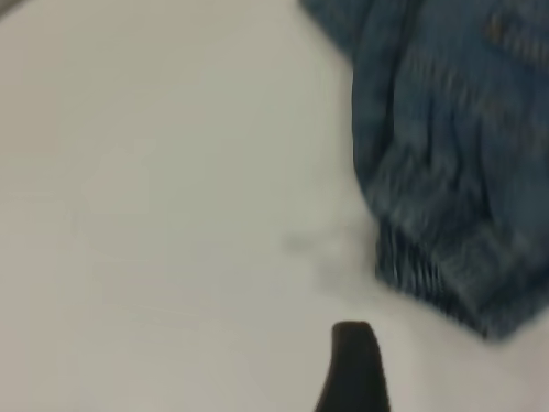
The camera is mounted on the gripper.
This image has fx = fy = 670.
camera to the spot at column 547, row 143 distance pls
[mm]
401 mm

Is the gap between the camera and the spot at column 89, row 318 smaller than 1000 mm? Reply YES or NO.
YES

What depth would a depth sensor at the camera report for the spot at column 108, row 396? [mm]
451 mm

